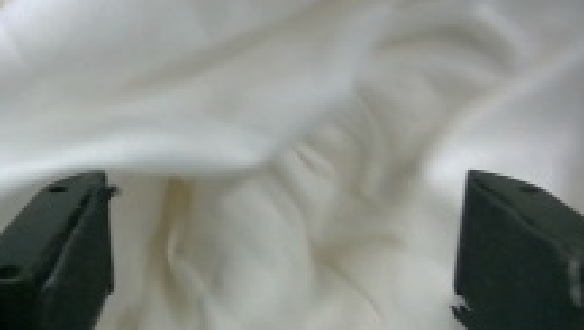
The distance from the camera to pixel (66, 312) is 7.4 centimeters.
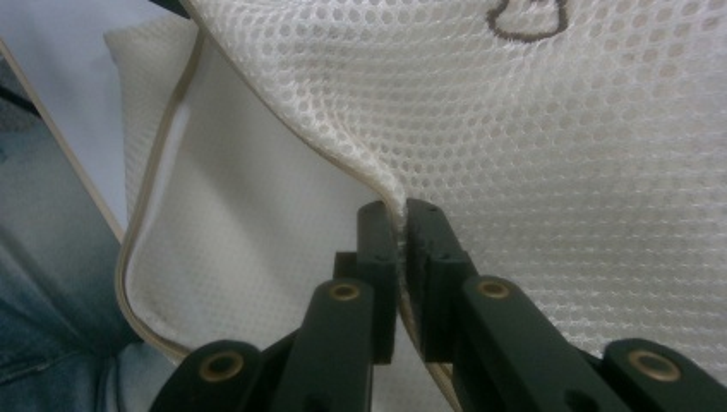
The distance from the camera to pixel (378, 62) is 11.3 centimeters.
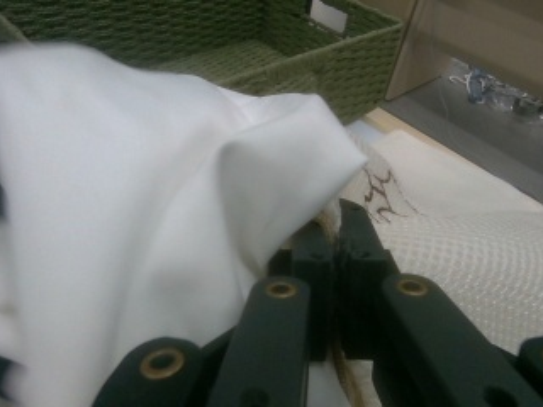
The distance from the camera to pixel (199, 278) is 9.7 centimeters.
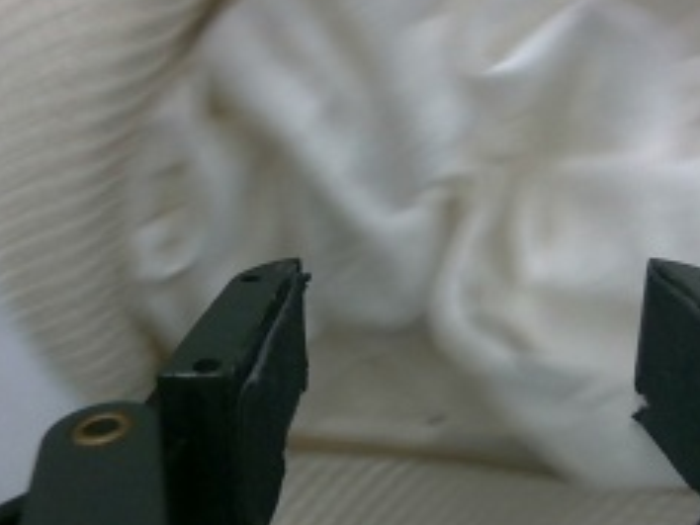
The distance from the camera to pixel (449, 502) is 17.9 centimeters.
